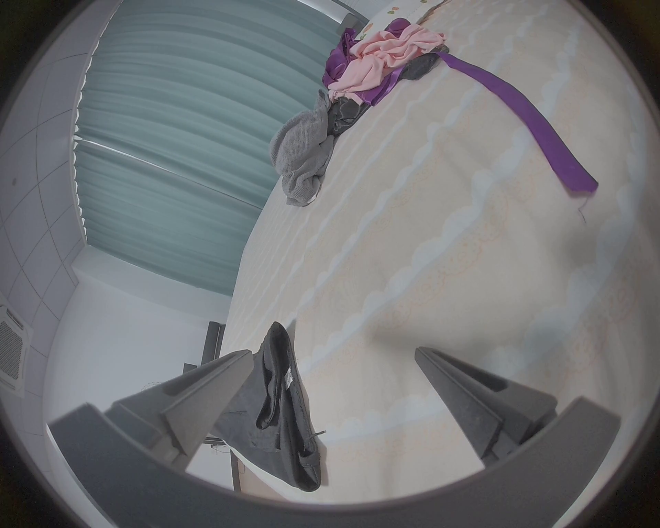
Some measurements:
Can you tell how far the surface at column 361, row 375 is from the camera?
12.0 cm
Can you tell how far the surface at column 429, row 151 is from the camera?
12.9 cm
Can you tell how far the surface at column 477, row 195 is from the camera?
8.7 cm
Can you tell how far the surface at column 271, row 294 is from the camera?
36.2 cm
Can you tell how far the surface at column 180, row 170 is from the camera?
119.7 cm
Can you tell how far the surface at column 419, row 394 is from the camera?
8.1 cm
